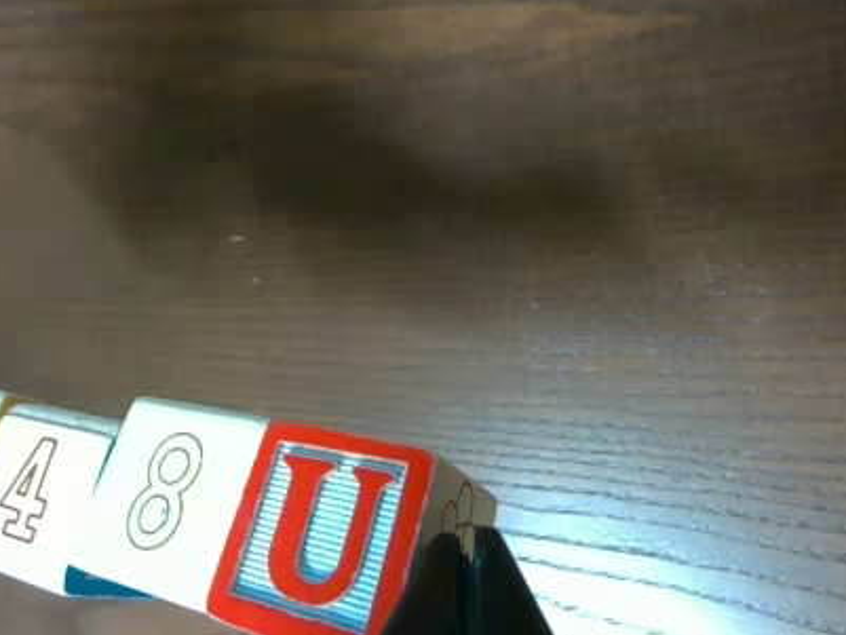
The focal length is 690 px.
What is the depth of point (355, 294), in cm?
23.4
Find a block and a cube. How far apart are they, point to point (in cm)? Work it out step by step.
Block: at (182, 458), depth ≈ 11.0 cm
Cube: at (351, 505), depth ≈ 9.6 cm
Offset across the image ≈ 2.9 cm
Depth offset = 11.0 - 9.6 = 1.4 cm
Straight-line distance = √(offset across the image² + depth offset²) = √(2.9² + 1.4²) = 3.2 cm
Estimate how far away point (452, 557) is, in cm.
8.3
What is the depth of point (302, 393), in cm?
24.4
